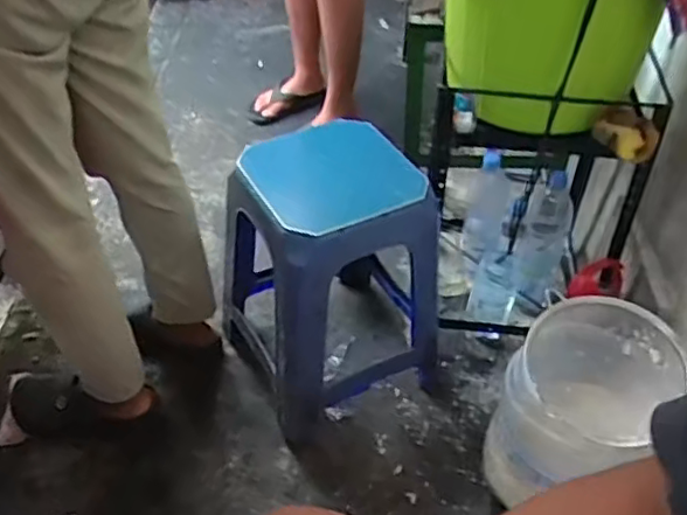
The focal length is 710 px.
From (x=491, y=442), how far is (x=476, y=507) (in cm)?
10.9

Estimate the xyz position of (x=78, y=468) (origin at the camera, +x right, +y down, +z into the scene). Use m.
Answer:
(-0.419, 0.335, 1.116)

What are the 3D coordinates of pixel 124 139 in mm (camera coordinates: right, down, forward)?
(-326, -175, 1048)

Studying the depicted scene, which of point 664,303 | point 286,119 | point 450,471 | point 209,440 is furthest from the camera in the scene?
point 286,119

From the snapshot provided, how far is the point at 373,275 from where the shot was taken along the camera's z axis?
4.682 ft

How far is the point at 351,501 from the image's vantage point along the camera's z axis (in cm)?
118.0

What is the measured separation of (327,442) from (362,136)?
0.56 metres

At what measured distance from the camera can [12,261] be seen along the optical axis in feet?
3.35

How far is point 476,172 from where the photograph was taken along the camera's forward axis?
1.64 meters

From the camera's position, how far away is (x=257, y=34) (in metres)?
2.46

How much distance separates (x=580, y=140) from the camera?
1066mm

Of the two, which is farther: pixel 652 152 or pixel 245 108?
pixel 245 108

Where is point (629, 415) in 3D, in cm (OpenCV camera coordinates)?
(39.2, 21.6, 96.9)

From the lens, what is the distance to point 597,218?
1451 millimetres

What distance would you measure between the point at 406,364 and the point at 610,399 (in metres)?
0.40

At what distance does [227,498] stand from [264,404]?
0.21 meters

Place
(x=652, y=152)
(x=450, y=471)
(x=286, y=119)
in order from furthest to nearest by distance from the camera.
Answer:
(x=286, y=119) → (x=450, y=471) → (x=652, y=152)

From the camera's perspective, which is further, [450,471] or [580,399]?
[450,471]

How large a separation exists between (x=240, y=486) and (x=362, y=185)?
1.807 feet

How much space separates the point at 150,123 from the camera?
1.06 meters

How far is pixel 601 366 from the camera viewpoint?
1084 millimetres

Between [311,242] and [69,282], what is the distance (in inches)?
14.00
